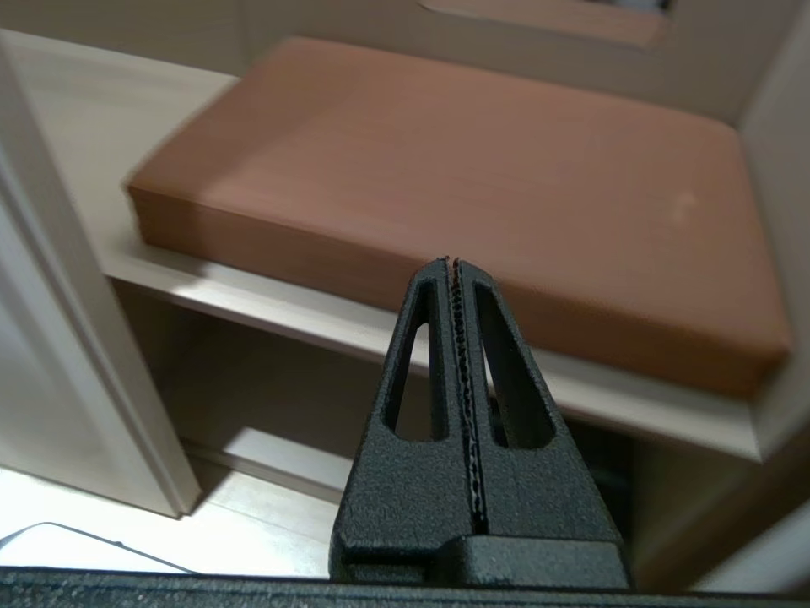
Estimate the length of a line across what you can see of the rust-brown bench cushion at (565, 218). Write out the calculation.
Actual span ~ 64.3 cm
Edges: (189, 121), (773, 272)
Span in the image = sqrt((773 - 189)**2 + (272 - 121)**2) = 603 px
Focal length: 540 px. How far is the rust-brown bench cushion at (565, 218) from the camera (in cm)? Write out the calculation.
Depth = focal length * actual span / span in the image = 540 * 64.3 / 603 = 57.6 cm
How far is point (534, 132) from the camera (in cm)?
65.8
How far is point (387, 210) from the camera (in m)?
0.540
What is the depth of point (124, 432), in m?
0.629
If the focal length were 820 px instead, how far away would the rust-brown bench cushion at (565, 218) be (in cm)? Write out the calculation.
Depth = focal length * actual span / span in the image = 820 * 64.3 / 603 = 87.4 cm
